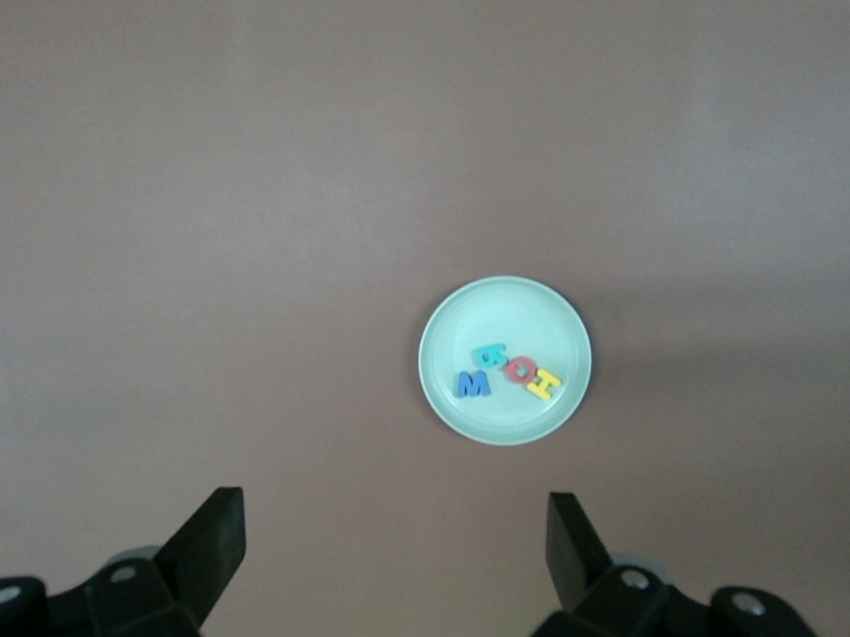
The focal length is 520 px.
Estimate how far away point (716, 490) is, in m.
0.629
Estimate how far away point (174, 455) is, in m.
0.672
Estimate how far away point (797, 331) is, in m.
0.596
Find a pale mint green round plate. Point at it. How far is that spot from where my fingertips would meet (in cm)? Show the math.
Where the fingertips would meet: pixel (396, 518), depth ≈ 16.4 cm
Pale mint green round plate: pixel (514, 312), depth ≈ 61.2 cm
Ahead = object depth - fingertip depth = 61.2 - 16.4 = 44.8 cm
Right of the fingertips ≈ 11.2 cm
Down from the fingertips ≈ -7.6 cm
Distance = √(ahead² + right² + down²) = √(44.8² + 11.2² + (-7.6)²) = 46.8 cm
